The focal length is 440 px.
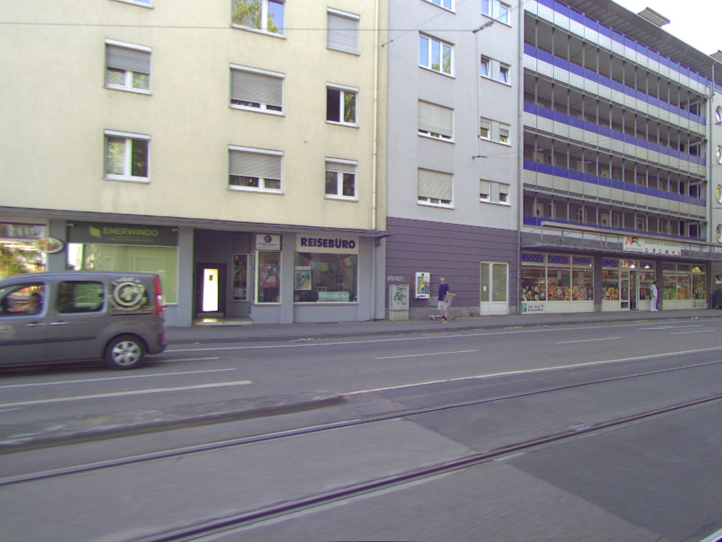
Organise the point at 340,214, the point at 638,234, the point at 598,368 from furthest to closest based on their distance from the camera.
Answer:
the point at 638,234
the point at 340,214
the point at 598,368

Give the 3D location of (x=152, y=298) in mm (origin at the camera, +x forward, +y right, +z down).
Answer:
(8535, -3929, 498)

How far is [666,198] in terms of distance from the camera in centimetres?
2821

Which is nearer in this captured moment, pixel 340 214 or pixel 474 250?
pixel 340 214

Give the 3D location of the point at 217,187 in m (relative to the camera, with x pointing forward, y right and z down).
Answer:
(15.26, -4.85, -2.71)

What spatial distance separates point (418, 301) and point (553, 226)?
30.8 feet

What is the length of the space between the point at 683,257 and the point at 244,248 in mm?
28682

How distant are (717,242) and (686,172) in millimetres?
5178

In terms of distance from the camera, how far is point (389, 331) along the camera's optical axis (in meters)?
14.4

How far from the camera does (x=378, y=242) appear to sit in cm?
1729

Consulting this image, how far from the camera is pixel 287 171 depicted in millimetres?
16141

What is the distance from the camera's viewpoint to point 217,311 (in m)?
17.8

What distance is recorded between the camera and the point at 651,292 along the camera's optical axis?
2647 centimetres

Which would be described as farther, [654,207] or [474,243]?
[654,207]

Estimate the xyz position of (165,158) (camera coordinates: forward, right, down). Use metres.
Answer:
(14.71, -6.33, -3.50)

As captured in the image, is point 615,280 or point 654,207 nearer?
point 615,280

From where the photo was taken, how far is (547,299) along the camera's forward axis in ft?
73.8

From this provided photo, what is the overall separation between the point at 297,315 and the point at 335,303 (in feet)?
4.90

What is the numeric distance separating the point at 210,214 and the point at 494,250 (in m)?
12.5

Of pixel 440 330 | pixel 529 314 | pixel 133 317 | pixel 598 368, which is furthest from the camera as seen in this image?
pixel 529 314

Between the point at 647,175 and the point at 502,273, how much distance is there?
57.8ft

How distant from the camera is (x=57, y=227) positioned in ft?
44.7

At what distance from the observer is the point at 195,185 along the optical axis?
1500 cm
